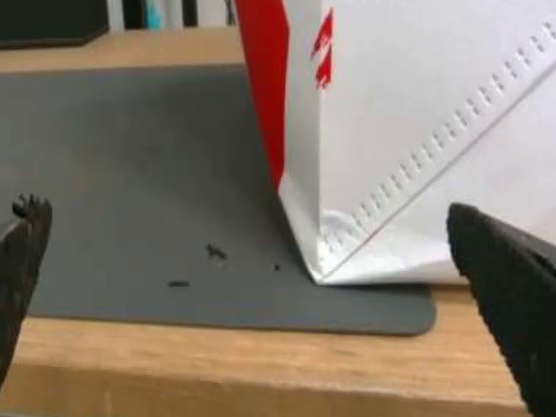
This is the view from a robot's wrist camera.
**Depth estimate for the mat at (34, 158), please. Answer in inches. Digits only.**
14.0

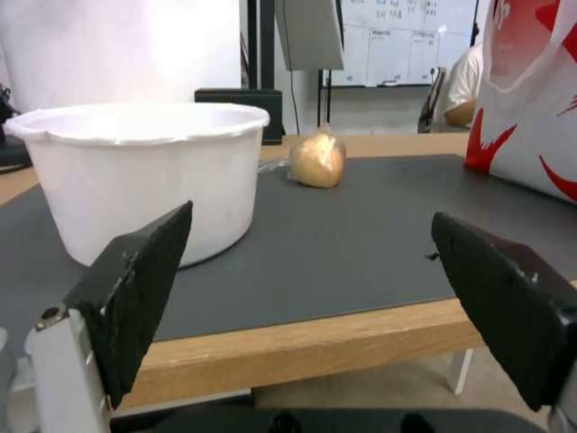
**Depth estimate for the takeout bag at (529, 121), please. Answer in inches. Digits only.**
16.1

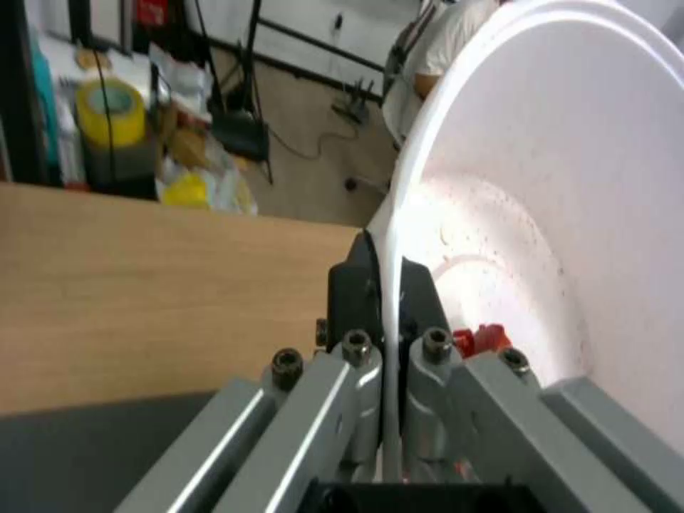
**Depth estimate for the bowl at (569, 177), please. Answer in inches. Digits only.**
8.4

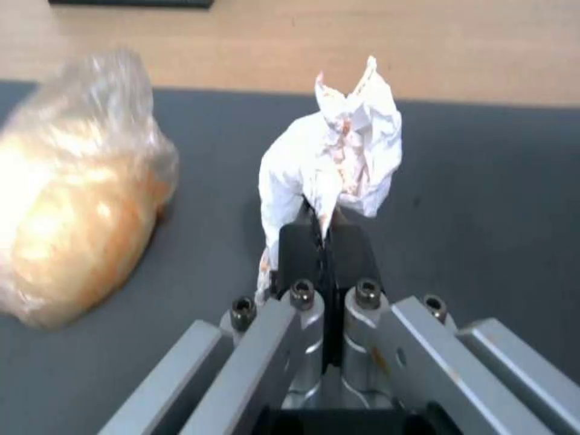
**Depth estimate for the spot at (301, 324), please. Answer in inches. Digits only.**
3.5

